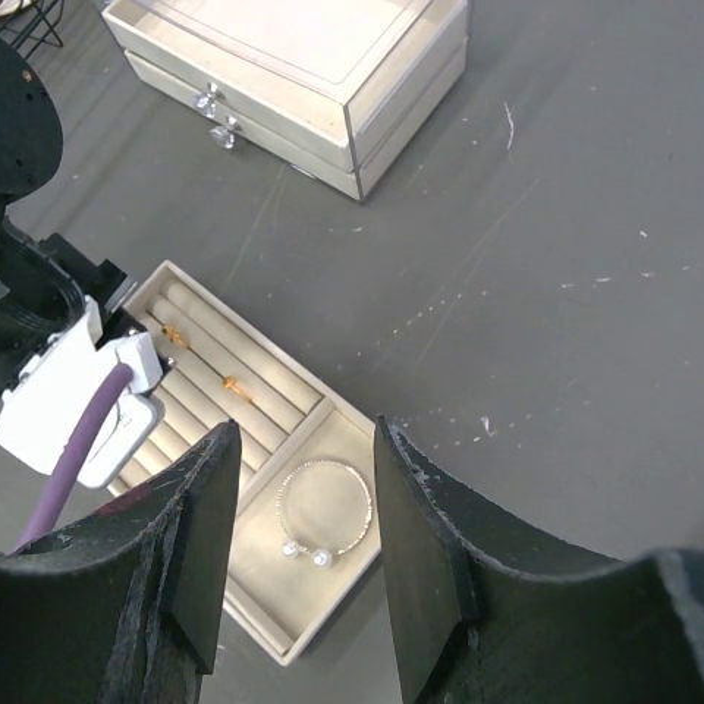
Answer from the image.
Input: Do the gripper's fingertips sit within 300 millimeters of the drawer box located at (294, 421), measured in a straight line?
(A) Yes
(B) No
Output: A
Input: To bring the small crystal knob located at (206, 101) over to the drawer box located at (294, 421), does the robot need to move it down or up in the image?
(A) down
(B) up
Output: A
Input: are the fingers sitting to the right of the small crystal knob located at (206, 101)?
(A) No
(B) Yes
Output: B
